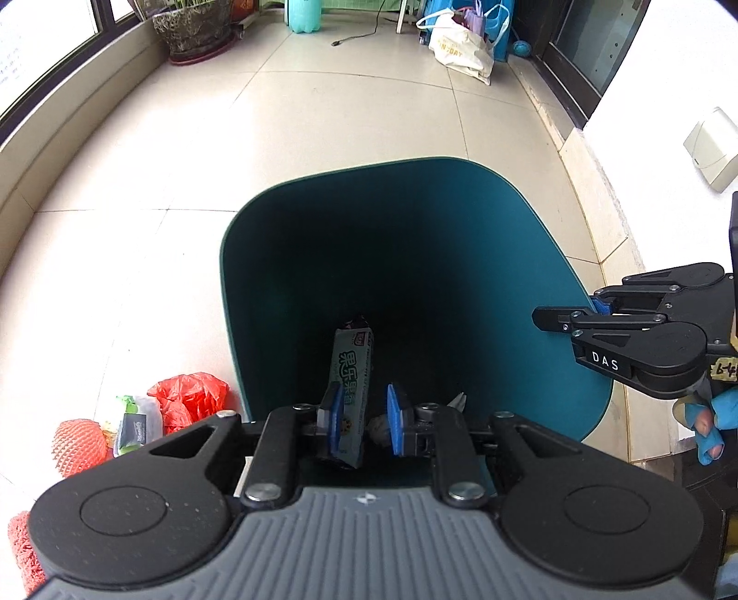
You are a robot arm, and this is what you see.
The straight-line distance between the point at (348, 310) and the snack wrapper at (353, 383) is 9 centimetres.
From the camera's viewpoint, the farther of the snack wrapper at (353, 383) and the teal bin at (554, 296) is the snack wrapper.
The point at (247, 135) appears at a camera distance of 69 centimetres.
The distance from the camera to the crumpled grey scrap at (379, 427) is 40 centimetres.
Measured from the camera, the point at (564, 189) is 72 centimetres away.
